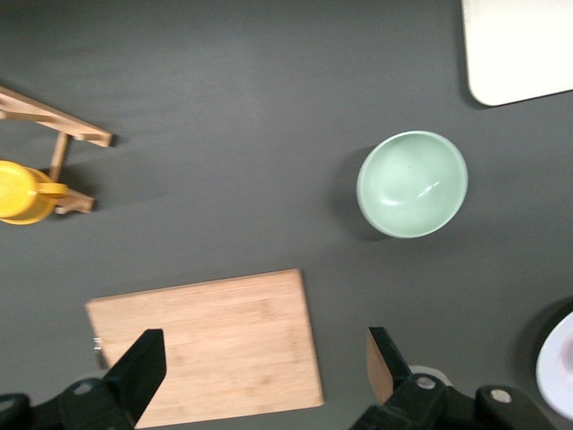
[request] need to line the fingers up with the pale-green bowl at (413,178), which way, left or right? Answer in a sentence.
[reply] To bring the tool in line with the pale-green bowl at (413,178), nudge it right.
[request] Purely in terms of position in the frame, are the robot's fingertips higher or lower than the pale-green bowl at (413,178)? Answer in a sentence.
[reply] The robot's fingertips are lower in the frame.
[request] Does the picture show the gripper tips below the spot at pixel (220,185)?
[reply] Yes.
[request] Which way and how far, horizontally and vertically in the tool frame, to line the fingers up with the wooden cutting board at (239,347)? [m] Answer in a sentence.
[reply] Aligning the claw with the wooden cutting board at (239,347) in the gripper frame takes 0.068 meters to the left and 0.170 meters down.
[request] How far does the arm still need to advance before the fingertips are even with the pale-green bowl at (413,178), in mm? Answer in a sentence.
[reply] The remaining forward travel before the fingers are even with the pale-green bowl at (413,178) is 319 millimeters.
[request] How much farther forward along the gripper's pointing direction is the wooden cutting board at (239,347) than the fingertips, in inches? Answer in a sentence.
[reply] To be level with the wooden cutting board at (239,347), the gripper must still advance 14.2 inches.
